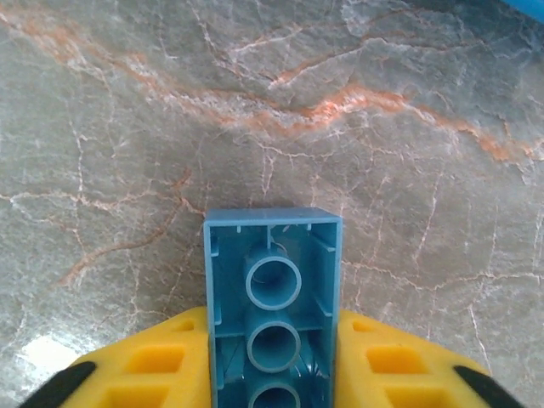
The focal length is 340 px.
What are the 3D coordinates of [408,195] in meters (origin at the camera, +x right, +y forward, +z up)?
(0.046, 0.108, 0.003)

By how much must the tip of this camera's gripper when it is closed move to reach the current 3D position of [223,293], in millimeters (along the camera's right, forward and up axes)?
(-13, -4, 11)

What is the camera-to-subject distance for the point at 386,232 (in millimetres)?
108

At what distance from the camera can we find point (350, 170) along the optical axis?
10.3 centimetres

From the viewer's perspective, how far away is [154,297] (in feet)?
0.31

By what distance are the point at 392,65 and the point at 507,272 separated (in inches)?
3.34

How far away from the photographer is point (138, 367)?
70 millimetres

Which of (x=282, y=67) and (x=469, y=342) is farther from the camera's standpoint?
(x=469, y=342)

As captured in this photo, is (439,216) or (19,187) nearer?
(19,187)

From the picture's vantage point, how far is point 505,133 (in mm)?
113

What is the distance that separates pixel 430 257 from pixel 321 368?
5.5 centimetres

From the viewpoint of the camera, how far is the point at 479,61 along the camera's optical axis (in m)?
0.11

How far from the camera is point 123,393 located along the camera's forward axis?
5.9 cm

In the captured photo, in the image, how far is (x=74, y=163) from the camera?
0.287ft

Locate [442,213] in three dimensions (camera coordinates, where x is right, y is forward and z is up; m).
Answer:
(0.059, 0.112, -0.003)

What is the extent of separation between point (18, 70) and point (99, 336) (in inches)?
2.88

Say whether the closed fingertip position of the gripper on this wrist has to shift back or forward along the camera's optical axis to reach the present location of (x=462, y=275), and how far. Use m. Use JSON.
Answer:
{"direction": "forward", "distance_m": 0.022}

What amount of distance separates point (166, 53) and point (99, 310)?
73 mm

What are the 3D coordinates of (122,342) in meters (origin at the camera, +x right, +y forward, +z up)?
(-0.032, 0.072, -0.030)

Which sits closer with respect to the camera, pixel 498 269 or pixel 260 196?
pixel 260 196

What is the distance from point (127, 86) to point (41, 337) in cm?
7.2

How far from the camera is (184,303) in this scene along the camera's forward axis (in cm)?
9.8

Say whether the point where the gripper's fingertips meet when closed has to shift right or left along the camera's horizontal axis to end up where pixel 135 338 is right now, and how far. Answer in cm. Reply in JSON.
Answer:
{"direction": "left", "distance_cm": 3.1}

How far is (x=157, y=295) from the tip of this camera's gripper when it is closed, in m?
0.03

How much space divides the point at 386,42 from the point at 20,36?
9.9 cm
